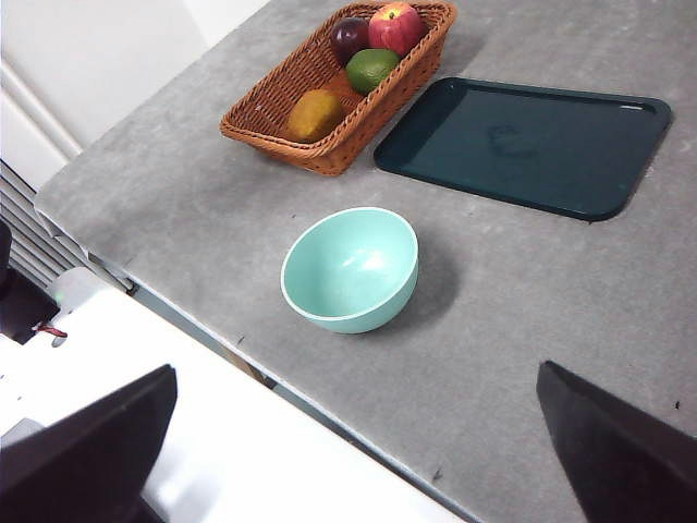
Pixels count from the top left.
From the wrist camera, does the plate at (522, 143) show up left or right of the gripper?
Looks like right.

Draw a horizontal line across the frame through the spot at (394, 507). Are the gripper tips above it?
Yes.

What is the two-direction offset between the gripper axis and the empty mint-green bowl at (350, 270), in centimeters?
The gripper should go 0.7 centimeters to the left and 10.5 centimeters down.

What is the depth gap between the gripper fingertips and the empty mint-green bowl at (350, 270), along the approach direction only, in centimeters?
32.5 centimeters ahead.

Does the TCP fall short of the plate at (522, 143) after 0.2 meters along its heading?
yes

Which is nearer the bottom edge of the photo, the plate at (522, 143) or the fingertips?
The fingertips are nearer the bottom of the photo than the plate at (522, 143).

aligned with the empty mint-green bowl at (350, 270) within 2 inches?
no

